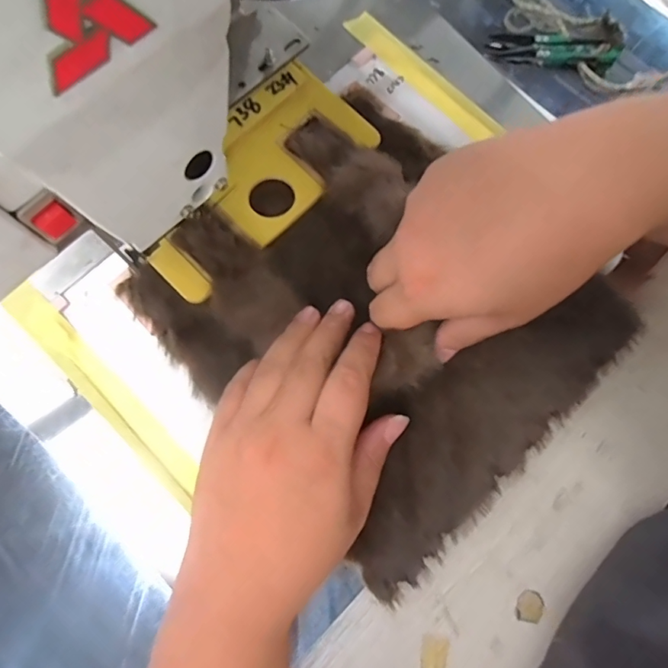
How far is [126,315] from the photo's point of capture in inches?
12.53

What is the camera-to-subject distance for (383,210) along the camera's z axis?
0.30 meters

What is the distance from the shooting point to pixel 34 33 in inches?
5.04

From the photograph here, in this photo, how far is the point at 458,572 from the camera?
0.31 meters

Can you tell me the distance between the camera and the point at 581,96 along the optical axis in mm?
373

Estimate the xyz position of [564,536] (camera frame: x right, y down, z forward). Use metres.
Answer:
(0.157, 0.137, 0.316)

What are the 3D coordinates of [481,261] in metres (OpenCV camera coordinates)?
(0.065, -0.032, 0.206)

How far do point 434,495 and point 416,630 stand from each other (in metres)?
0.09

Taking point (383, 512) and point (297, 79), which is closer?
point (383, 512)

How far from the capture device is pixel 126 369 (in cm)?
31.3

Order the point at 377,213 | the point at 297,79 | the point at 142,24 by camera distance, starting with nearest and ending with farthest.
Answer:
the point at 142,24, the point at 377,213, the point at 297,79

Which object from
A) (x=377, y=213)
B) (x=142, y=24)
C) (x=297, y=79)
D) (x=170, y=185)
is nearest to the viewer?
(x=142, y=24)

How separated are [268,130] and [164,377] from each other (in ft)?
0.62

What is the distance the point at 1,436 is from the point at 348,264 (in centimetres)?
25.6

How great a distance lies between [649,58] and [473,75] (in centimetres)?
15.2

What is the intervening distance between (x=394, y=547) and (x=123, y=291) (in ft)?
0.80

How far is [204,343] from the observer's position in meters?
0.31

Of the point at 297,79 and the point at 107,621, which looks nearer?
the point at 107,621

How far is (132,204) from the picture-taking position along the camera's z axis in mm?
217

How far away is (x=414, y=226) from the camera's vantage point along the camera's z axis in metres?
0.23

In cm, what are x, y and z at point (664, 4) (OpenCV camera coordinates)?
(30.1, -30.0, 42.4)

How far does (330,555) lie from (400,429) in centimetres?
7.8

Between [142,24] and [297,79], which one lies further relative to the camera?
[297,79]
